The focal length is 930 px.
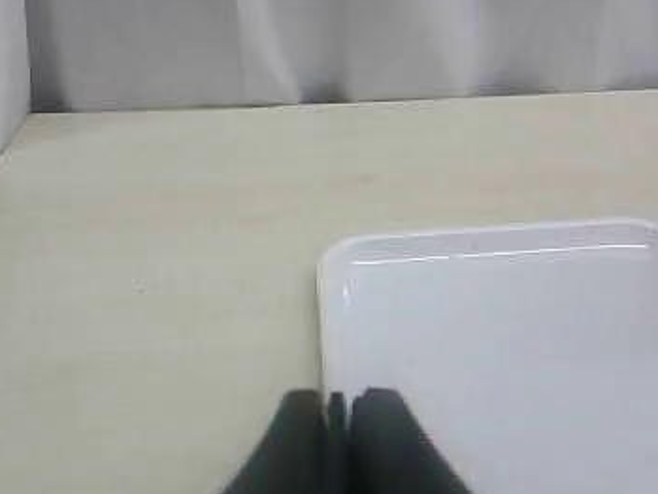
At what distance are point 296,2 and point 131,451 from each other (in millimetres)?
367

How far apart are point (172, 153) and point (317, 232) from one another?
5.90 inches

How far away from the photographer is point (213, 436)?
1.283ft

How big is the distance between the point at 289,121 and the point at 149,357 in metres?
0.269

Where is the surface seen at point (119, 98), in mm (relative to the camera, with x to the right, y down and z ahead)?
(-153, -109, 687)

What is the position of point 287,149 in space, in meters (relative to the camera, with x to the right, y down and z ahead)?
(-0.028, -0.065, 0.623)

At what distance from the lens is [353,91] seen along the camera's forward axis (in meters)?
0.682

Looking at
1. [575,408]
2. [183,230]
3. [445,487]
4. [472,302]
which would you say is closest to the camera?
[445,487]

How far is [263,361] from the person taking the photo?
0.432 m

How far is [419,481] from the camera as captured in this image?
0.294 ft

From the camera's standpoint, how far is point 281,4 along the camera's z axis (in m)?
0.647

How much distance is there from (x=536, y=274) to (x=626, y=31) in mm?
267

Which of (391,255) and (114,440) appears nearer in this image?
(114,440)

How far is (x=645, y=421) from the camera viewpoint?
383mm

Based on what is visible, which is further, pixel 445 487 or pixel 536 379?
pixel 536 379

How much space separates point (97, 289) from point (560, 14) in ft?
1.231

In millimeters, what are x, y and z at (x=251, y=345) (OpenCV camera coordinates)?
(-37, 47, 442)

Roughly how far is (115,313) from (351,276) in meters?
0.121

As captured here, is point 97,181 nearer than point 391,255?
No

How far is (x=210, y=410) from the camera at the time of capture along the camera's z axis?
40.6 centimetres

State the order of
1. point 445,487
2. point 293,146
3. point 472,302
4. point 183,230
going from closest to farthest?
point 445,487, point 472,302, point 183,230, point 293,146

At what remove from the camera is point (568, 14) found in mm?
651

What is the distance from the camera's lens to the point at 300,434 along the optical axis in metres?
0.100
